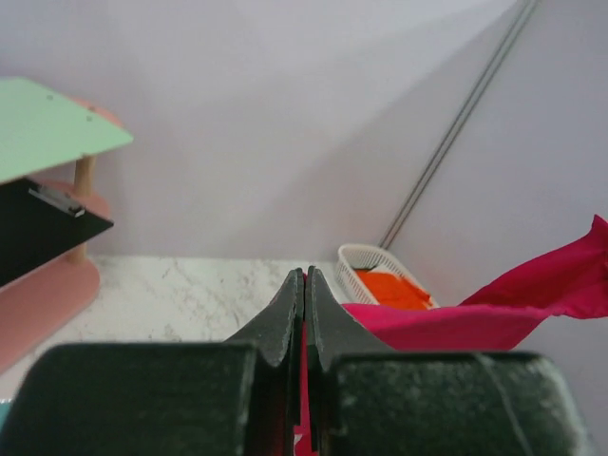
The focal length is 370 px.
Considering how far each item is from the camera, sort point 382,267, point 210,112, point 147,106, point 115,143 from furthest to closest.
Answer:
point 382,267, point 210,112, point 147,106, point 115,143

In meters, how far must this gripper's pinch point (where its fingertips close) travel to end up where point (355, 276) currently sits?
0.914

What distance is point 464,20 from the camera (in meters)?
0.889

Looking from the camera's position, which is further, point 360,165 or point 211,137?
point 360,165

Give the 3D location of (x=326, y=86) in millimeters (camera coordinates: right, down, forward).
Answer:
(38, -323, 841)

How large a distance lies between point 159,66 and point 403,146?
658 millimetres

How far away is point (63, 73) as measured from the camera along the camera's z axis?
24.26 inches

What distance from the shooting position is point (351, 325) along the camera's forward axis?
0.289ft

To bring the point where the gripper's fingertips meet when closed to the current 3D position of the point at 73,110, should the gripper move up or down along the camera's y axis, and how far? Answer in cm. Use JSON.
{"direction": "up", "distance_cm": 20.1}

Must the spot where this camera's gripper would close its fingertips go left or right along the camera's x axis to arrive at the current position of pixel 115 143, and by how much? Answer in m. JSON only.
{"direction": "left", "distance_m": 0.283}

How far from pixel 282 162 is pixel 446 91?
483 millimetres

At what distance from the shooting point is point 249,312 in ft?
2.919

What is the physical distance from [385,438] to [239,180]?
2.923ft

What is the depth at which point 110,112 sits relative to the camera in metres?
0.684

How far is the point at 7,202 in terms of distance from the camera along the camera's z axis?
0.602 m

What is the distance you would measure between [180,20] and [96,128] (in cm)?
25.1

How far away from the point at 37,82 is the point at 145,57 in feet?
0.581

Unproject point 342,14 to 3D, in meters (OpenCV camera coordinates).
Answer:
(0.068, -0.443, 0.761)

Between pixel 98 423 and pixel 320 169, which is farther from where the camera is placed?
pixel 320 169

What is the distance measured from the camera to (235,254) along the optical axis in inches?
40.49

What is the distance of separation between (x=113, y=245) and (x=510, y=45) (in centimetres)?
110.0

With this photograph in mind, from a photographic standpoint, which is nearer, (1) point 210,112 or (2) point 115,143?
(2) point 115,143

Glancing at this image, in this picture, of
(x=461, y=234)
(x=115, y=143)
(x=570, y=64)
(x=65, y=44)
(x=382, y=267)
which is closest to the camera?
(x=115, y=143)

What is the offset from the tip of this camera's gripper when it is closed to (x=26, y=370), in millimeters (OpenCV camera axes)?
(-452, 207, 441)

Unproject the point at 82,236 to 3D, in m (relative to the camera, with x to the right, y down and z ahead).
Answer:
(-0.372, 0.011, 0.605)

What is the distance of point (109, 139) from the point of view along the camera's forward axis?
54.4cm

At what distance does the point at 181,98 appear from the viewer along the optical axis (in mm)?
723
